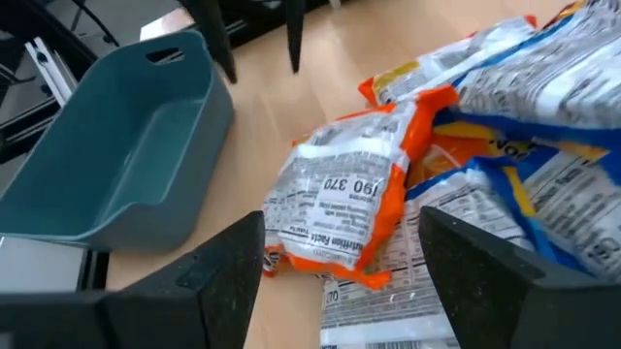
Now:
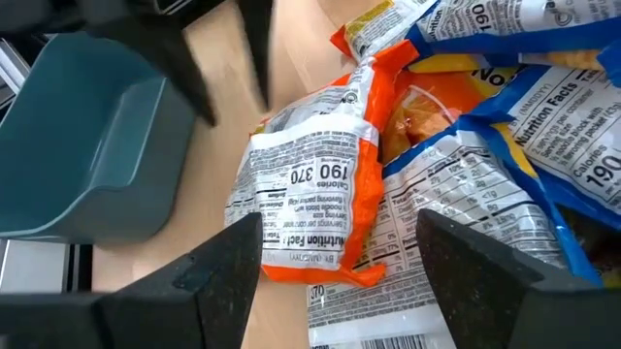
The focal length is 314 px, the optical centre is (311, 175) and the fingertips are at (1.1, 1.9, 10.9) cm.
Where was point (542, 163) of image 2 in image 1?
[549, 235]
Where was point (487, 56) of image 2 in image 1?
[504, 131]
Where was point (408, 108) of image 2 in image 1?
[428, 165]
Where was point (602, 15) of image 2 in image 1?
[604, 125]
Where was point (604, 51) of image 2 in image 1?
[606, 154]
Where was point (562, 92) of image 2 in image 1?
[569, 175]
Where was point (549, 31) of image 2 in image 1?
[559, 127]
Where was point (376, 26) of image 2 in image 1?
[403, 83]
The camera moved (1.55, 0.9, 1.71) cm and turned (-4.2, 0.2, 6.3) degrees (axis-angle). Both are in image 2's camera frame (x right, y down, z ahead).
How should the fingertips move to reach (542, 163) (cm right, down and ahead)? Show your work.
Same point in image 1: (549, 235)
Lens distortion: small
Without the rotation = (549, 235) rotated by (4.2, -0.2, -6.3) degrees = (549, 185)
Parallax in y = 185 - 163 = 22 px
Pixels from centre = 185 - 175 = 10 px
Depth = (focal length * move down - pixels from centre * move ahead) / parallax = (314 * 0.9 - 10 * 1.71) / 22 = (282.6 - 17.1) / 22 = 265.5 / 22 = 12.1 cm
Right of the camera = (x - centre x) * depth / focal length = (542 - 311) * 12.1 / 314 = 8.9 cm
Down from the camera = (y - centre y) * depth / focal length = (163 - 175) * 12.1 / 314 = -0.5 cm
From the fingertips = (right, down, depth) - fingertips = (8.9, -0.5, 12.1) - (1.1, 1.9, 10.9) = (7.8, -2.4, 1.2) cm
Between the fingers? no
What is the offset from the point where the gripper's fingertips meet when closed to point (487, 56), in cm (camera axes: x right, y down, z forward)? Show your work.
Same point in image 1: (504, 131)
Lens distortion: small
Without the rotation = (504, 131) rotated by (4.2, -0.2, -6.3) degrees = (498, 86)
Parallax in y = 86 - 56 = 30 px
Pixels from centre = 86 - 175 = -89 px
Depth = (focal length * move down - pixels from centre * move ahead) / parallax = (314 * 0.9 - (-89) * 1.71) / 30 = (282.6 - (-152.19)) / 30 = 434.79 / 30 = 14.5 cm
Right of the camera = (x - centre x) * depth / focal length = (487 - 311) * 14.5 / 314 = 8.1 cm
Down from the camera = (y - centre y) * depth / focal length = (56 - 175) * 14.5 / 314 = -5.5 cm
From the fingertips = (right, down, depth) - fingertips = (8.1, -5.5, 14.5) - (1.1, 1.9, 10.9) = (7.0, -7.4, 3.6) cm
Between the fingers? no
